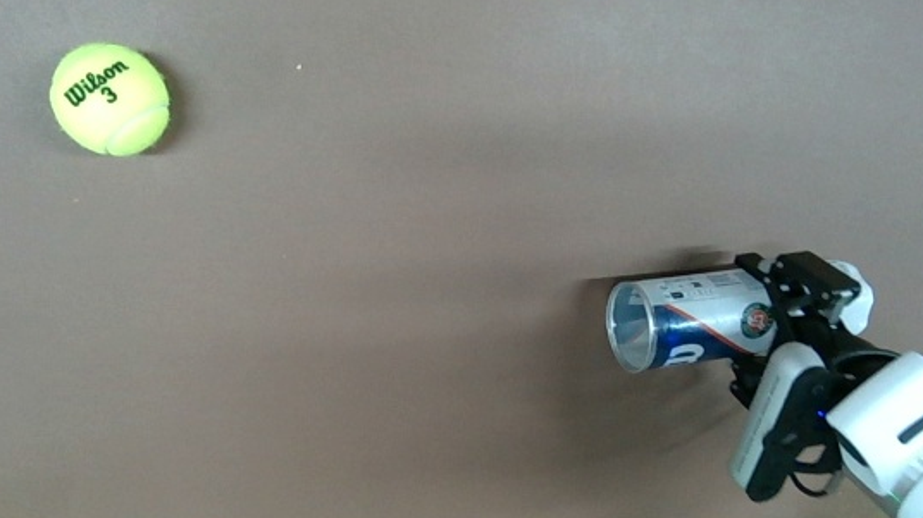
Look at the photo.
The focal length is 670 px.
Trimming the picture from its right side, which would disappear sooner: the tennis ball @ <109, 95> or the can @ <684, 319>?
the can

If the gripper ignored the item closer to the image's top edge, which of the can @ <684, 319> or the tennis ball @ <109, 95> would it pick?
the can

In a frame centered on the tennis ball @ <109, 95> with image x pointing right, is the x coordinate of the can @ <684, 319> positive or negative?
positive

